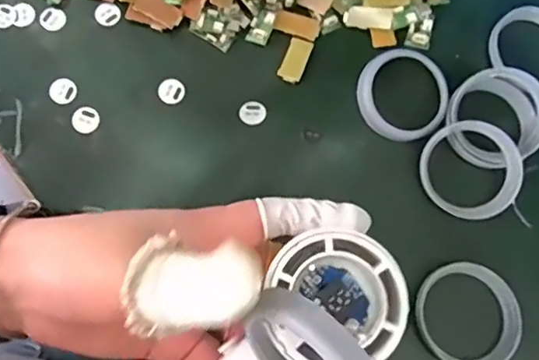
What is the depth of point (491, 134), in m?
0.348
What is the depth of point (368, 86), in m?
0.358
